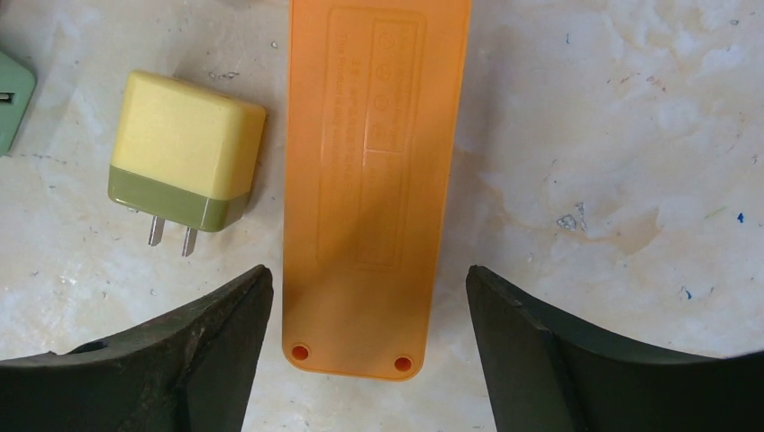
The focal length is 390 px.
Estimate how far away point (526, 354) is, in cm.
9.1
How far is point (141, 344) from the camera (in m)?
0.073
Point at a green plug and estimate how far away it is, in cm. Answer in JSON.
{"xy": [17, 78], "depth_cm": 13.8}
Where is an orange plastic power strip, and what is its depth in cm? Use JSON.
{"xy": [377, 49], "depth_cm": 10.8}
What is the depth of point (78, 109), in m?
0.148
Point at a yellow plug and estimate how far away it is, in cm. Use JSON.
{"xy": [189, 130], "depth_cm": 12.2}
